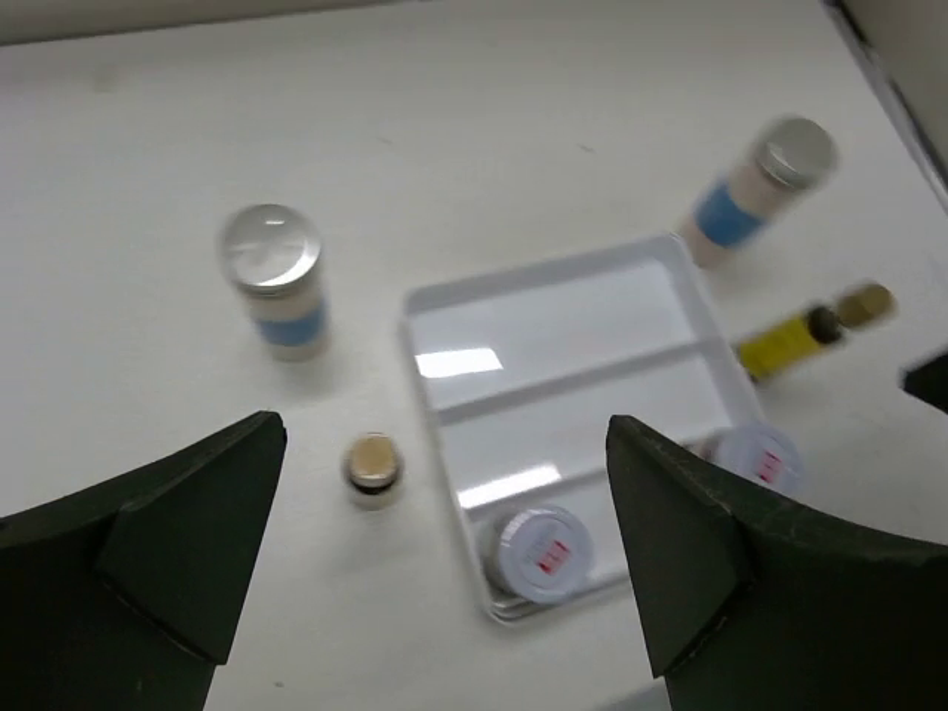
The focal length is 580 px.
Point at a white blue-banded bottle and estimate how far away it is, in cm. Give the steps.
Position in the image: (791, 159)
Opposite edges: (686, 241), (824, 130)
Size in pixels = sqrt((824 - 686)^2 + (241 - 130)^2) = 177 px
Real size: about 14.3 cm
Distance from the camera = focal length * real size / size in pixels = 580 * 14.3 / 177 = 46.9 cm
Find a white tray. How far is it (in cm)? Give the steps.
Position in the image: (528, 354)
Opposite edges: (444, 461), (744, 375)
Size in pixels = sqrt((744 - 444)^2 + (461 - 375)^2) = 312 px
Real size: about 27.3 cm
Distance from the camera = focal length * real size / size in pixels = 580 * 27.3 / 312 = 50.8 cm
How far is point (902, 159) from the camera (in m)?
0.651
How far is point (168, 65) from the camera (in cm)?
55.1
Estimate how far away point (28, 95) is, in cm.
52.1
